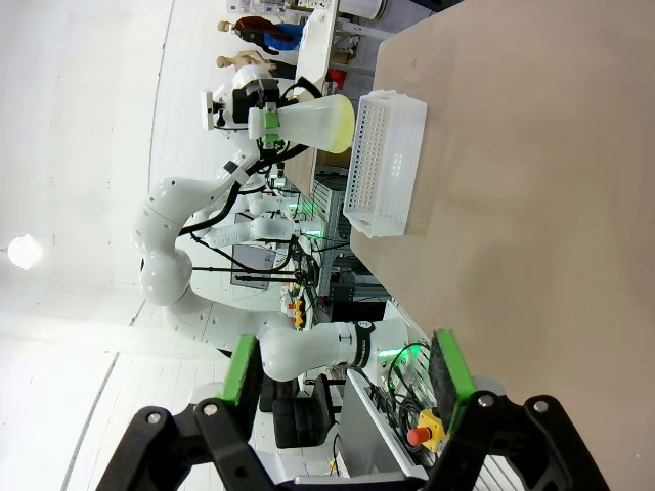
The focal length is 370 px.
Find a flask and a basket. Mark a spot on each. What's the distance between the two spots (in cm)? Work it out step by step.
Flask: pixel (312, 124), depth ≈ 60.3 cm
Basket: pixel (384, 164), depth ≈ 67.0 cm
Gap across the image ≈ 14.0 cm
Depth gap = 67.0 - 60.3 = 6.7 cm
Distance = √(gap across the image² + depth gap²) = √(14.0² + 6.7²) = 15.5 cm
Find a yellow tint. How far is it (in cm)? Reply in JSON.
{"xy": [342, 124], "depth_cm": 60.7}
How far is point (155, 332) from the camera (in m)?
3.44
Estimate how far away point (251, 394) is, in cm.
12.0
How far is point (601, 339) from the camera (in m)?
0.29
